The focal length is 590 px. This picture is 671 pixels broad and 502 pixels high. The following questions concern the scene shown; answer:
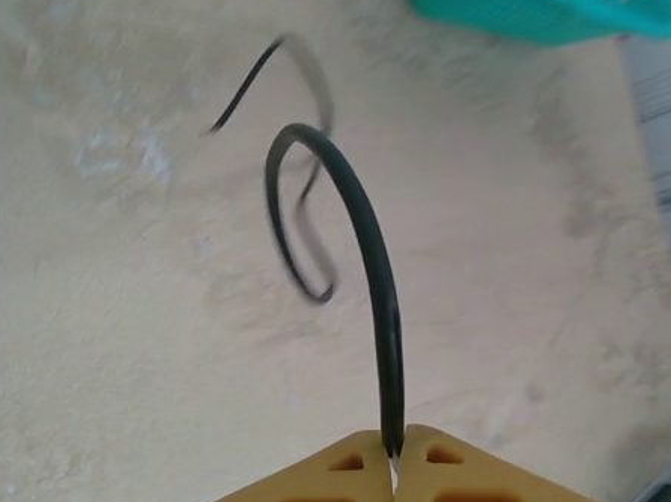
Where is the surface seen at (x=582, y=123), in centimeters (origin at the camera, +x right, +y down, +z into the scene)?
(24.1, -12.4, 54.9)

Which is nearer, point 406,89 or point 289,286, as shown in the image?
point 289,286

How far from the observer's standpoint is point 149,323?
0.26 meters

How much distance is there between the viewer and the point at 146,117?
0.28m

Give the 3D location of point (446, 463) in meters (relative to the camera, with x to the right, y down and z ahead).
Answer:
(0.015, 0.029, 0.080)

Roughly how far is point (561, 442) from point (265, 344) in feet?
0.87

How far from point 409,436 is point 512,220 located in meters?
0.38

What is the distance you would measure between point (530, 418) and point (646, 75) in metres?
0.50

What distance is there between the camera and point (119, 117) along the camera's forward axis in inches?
10.57

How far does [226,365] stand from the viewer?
0.28 m

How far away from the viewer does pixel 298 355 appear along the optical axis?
303 millimetres

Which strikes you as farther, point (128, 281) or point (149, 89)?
point (149, 89)

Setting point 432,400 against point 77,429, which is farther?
point 432,400

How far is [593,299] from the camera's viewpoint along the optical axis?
1.635ft

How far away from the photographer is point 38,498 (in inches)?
8.77

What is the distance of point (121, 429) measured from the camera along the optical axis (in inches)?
9.62

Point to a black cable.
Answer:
(385, 292)

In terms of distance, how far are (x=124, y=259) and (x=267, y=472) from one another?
0.12m
